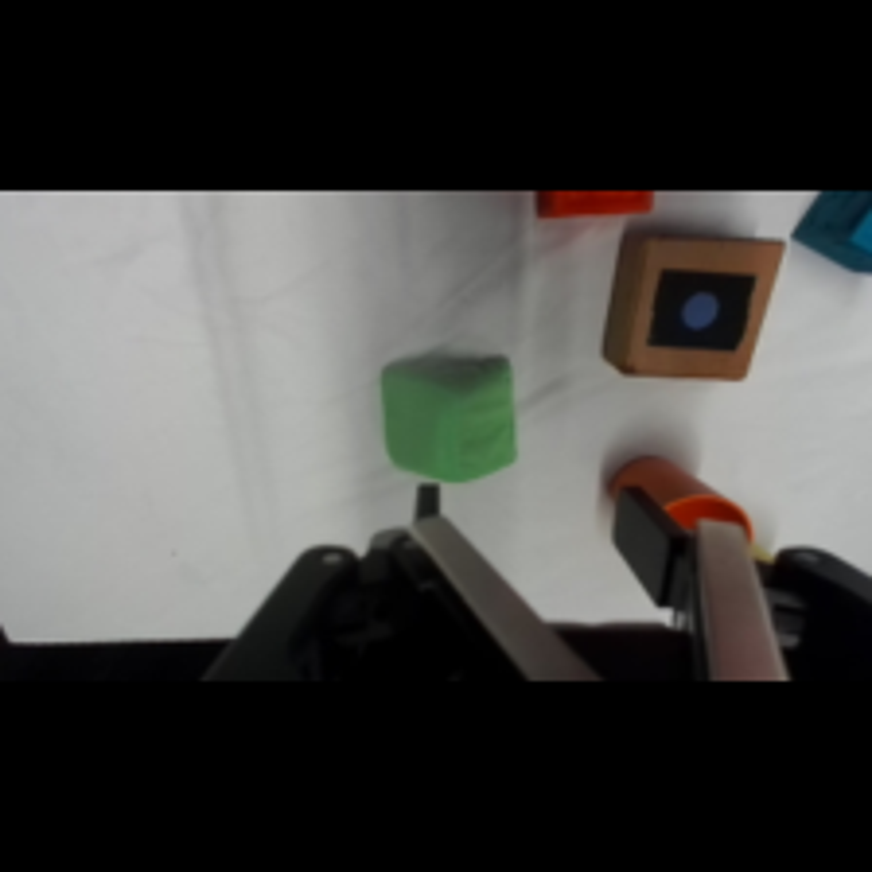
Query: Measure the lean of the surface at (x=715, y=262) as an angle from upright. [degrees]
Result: 89
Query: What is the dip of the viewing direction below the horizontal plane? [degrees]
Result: 68
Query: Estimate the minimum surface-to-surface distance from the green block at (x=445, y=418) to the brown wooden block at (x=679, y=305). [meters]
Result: 0.065
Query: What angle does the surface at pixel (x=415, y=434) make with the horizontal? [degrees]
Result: 39
